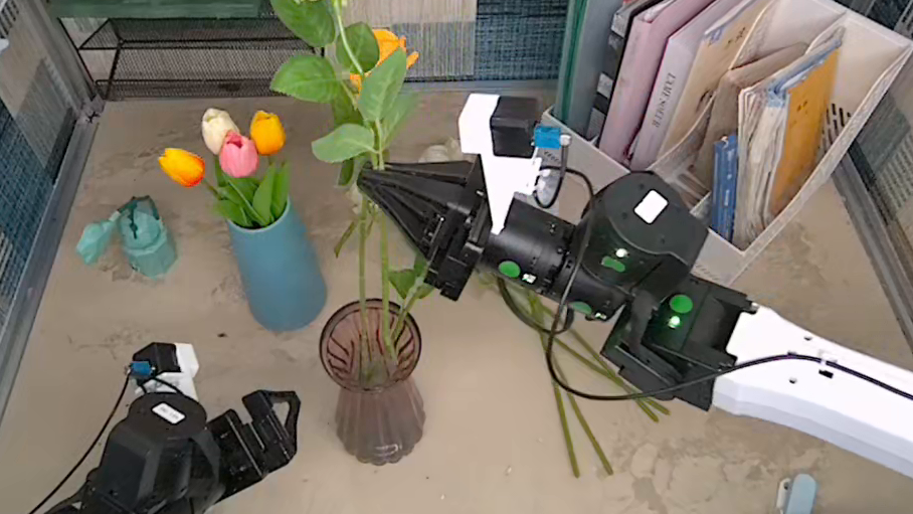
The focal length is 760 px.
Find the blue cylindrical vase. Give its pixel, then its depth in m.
(275, 253), 0.813 m
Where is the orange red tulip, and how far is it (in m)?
(187, 168), 0.743 m
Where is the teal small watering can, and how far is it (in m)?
(136, 233), 0.955 m
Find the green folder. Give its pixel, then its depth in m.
(578, 79), 1.010 m
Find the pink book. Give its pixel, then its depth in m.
(635, 82), 0.934 m
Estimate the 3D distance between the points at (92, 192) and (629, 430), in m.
0.80
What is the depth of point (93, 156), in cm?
115.9
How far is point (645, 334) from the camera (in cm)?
52.4
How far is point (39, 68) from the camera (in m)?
1.15
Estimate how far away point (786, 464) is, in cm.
85.6
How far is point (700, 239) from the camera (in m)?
0.47
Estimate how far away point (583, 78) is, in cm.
100.5
